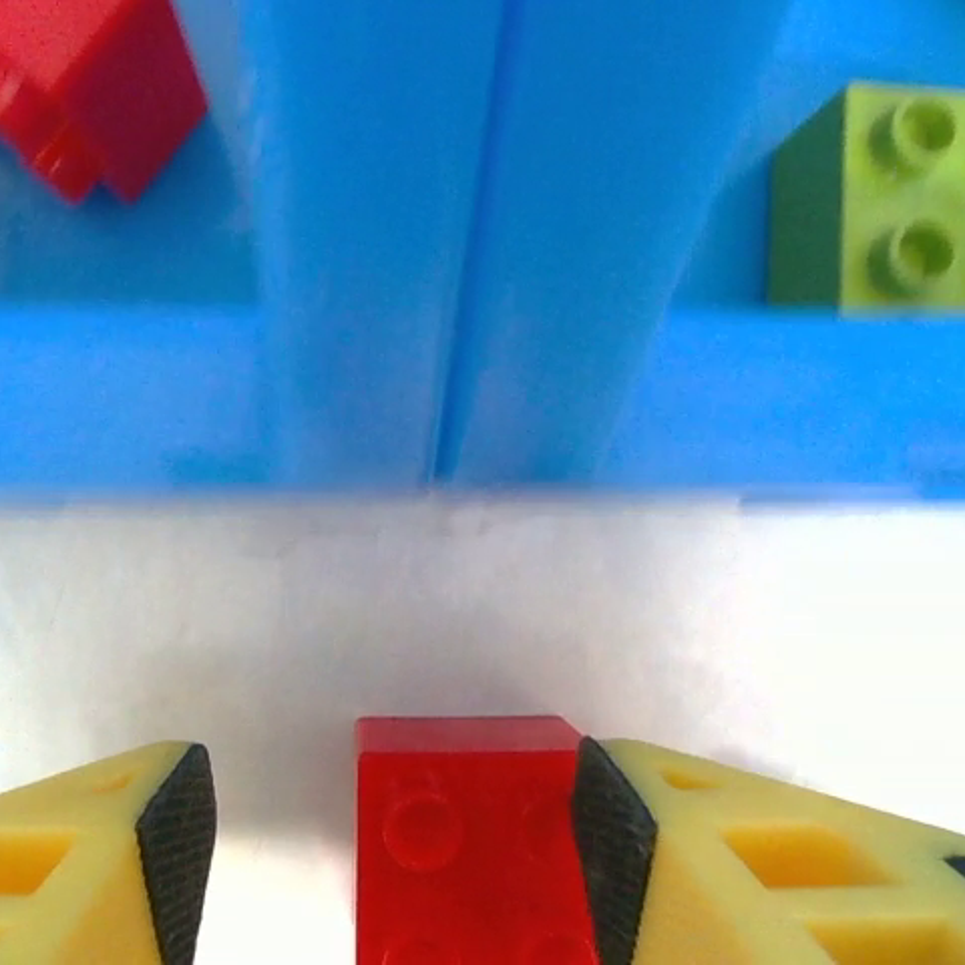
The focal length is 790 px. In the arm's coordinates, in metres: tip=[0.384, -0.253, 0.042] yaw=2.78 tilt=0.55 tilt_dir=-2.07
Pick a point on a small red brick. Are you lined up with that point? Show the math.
Small red brick: at (469, 845)
Spot straight below the gripper: (390, 776)
Offset right in the picture ≈ 0.010 m
Offset up in the picture ≈ -0.008 m
Picture right, in the arm's axes = (cos(yaw), sin(yaw)) = (cos(2.78), sin(2.78)) = (-0.935, 0.354)
Picture up, in the arm's axes = (-sin(yaw), cos(yaw)) = (-0.354, -0.935)
Move = offset right · picture right + offset up · picture up = 0.010 · (-0.935, 0.354) + (-0.008) · (-0.354, -0.935) = (-0.007, 0.011) m
Goal = tip + move = (0.384, -0.253) + (-0.007, 0.011) = (0.377, -0.242) m
Length of the move = √((-0.007)² + 0.011²) = 0.013 m
Lined up (within 0.02 m)? 0.013 < 0.02, so yes
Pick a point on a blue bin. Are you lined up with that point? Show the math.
Blue bin: at (358, 382)
Spot straight below the gripper: (390, 776)
Offset right in the picture ≈ -0.007 m
Offset up in the picture ≈ 0.038 m
Picture right, in the arm's axes = (cos(yaw), sin(yaw)) = (cos(2.78), sin(2.78)) = (-0.935, 0.354)
Picture up, in the arm's axes = (-sin(yaw), cos(yaw)) = (-0.354, -0.935)
Move = offset right · picture right + offset up · picture up = -0.007 · (-0.935, 0.354) + 0.038 · (-0.354, -0.935) = (-0.007, -0.038) m
Goal = tip + move = (0.384, -0.253) + (-0.007, -0.038) = (0.377, -0.291) m
Length of the move = √((-0.007)² + (-0.038)²) = 0.039 m
Lined up (within 0.02 m)? 0.039 ≥ 0.02, so no
